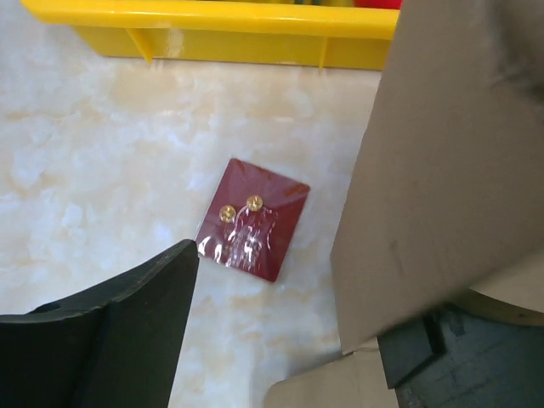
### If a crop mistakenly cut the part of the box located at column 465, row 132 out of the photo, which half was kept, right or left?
Left.

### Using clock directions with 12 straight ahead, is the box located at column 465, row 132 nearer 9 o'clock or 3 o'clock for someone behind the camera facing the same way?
3 o'clock.

